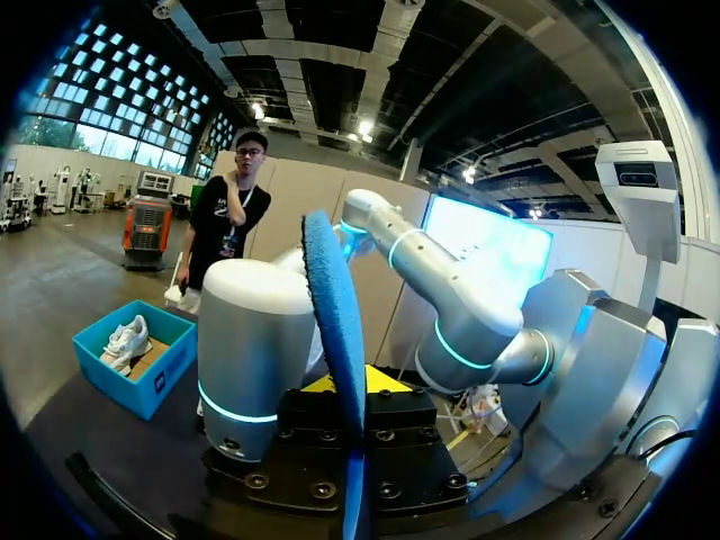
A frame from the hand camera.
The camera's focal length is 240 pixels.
| pixel [405, 305] camera depth | 2.3 meters |
| pixel [478, 127] camera depth | 3.9 meters |
| pixel [278, 173] camera depth | 2.1 meters |
| pixel [188, 189] camera depth | 4.8 meters |
| pixel [273, 87] camera depth | 4.5 meters |
| pixel [197, 132] camera depth | 4.8 meters |
| pixel [158, 304] depth | 2.0 meters |
